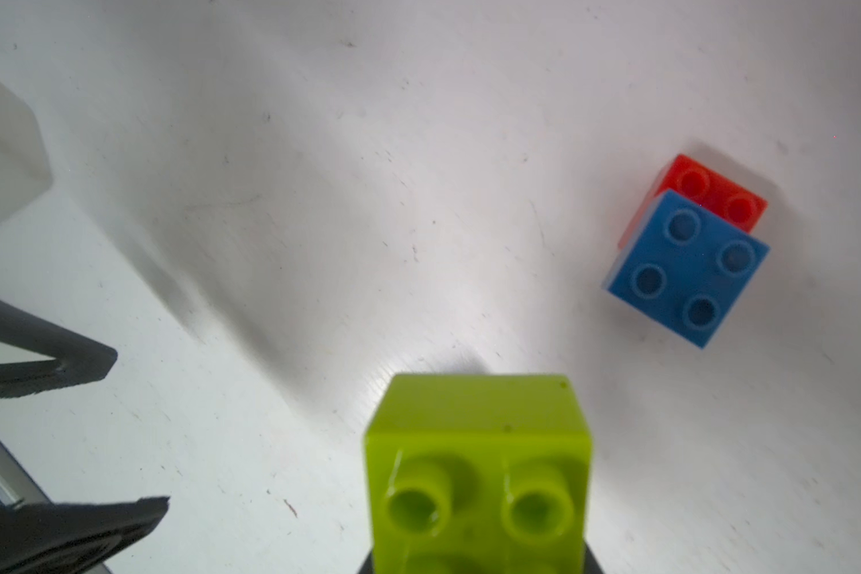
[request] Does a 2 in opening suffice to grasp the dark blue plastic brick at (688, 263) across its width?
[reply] Yes
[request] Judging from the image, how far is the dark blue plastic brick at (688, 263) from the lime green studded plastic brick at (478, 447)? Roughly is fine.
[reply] 3 in
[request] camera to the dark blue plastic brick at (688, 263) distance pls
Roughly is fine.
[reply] 4 in
